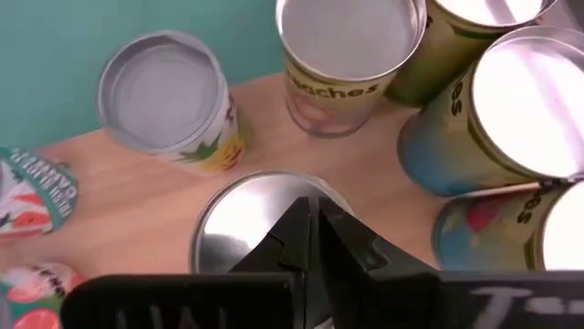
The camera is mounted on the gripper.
Which sits further from the lens, point (x=199, y=69) or point (x=148, y=185)? Tell me briefly.
Point (x=148, y=185) lies farther out.
Point (x=160, y=139) is less than 6 centimeters from camera, true? Reply YES or NO.
NO
Point (x=186, y=27) vs point (x=278, y=182): how much deeper into the scene is the first? No need to be exact. Tell me briefly.
By about 17 centimeters.
From the camera's point of view, which is nearer: point (x=487, y=256) or point (x=63, y=113)? Tell me briefly.
Closer: point (x=487, y=256)
